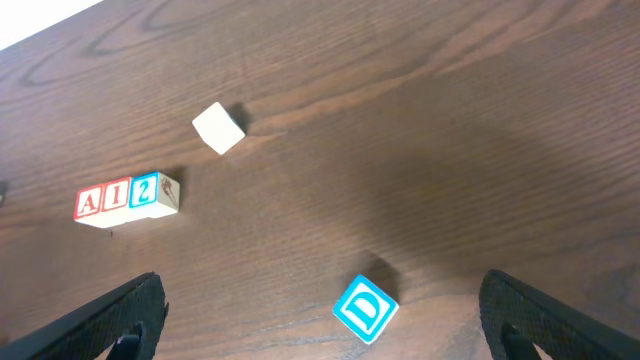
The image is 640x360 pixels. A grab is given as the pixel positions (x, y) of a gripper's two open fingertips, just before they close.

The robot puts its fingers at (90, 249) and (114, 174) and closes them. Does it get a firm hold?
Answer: Yes

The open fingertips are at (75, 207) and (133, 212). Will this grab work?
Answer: No

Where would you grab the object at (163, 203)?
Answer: [[166, 238], [172, 160]]

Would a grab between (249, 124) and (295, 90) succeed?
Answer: No

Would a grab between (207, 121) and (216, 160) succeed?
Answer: Yes

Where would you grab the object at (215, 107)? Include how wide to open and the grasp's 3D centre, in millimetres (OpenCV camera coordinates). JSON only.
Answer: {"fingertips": [[202, 150], [246, 116]], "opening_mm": 54, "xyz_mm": [-88, -43, 310]}

